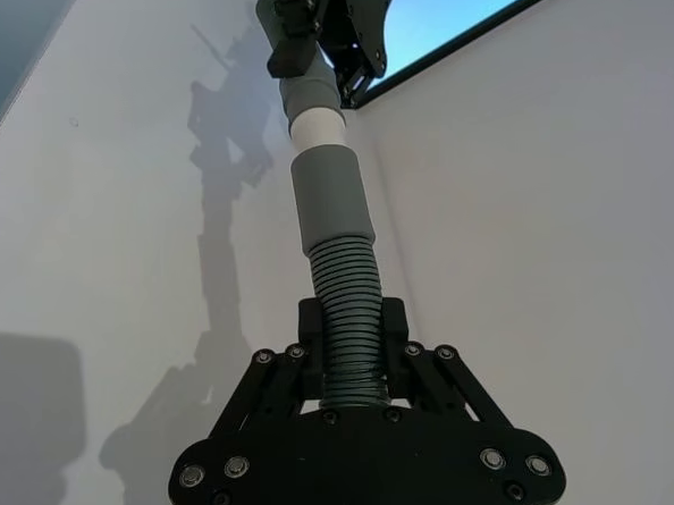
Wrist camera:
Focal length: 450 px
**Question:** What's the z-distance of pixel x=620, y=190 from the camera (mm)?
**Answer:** about 628 millimeters

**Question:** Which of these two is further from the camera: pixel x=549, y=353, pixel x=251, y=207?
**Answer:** pixel x=549, y=353

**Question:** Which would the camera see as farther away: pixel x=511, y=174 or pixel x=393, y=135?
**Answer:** pixel x=393, y=135

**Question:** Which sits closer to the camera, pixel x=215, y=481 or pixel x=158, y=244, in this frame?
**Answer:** pixel x=215, y=481

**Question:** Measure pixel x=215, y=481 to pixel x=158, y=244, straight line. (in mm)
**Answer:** about 186 millimeters

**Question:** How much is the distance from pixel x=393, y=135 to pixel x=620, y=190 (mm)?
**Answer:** about 483 millimeters

